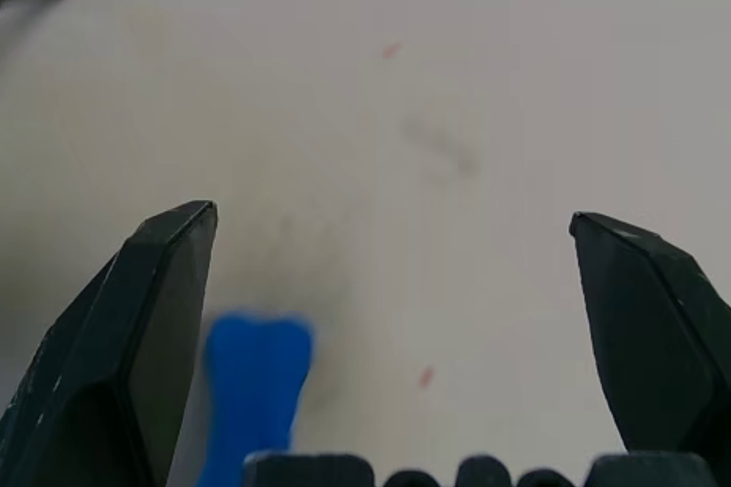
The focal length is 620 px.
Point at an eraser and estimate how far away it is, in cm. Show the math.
Position in the image: (248, 413)
Edges: (206, 433), (291, 444)
Apparent span = sqrt((291 - 206)^2 + (444 - 433)^2) = 86 px
Physical span ≈ 2.2 cm
Depth = focal length * physical span / apparent span = 620 * 2.2 / 86 = 15.9 cm
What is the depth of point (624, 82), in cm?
25.0
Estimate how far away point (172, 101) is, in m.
0.226
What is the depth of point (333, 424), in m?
0.178
